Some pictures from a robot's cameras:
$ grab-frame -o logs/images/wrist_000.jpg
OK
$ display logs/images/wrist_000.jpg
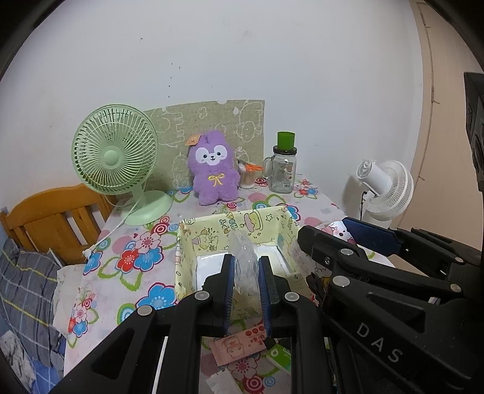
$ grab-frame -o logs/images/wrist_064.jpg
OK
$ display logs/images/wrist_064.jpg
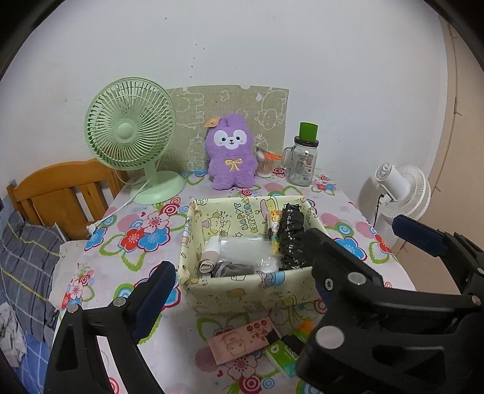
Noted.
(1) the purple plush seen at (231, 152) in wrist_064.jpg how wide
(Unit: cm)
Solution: About 13.1 cm across.
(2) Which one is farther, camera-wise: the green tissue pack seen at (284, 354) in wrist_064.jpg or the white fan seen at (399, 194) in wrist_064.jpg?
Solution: I'd go with the white fan.
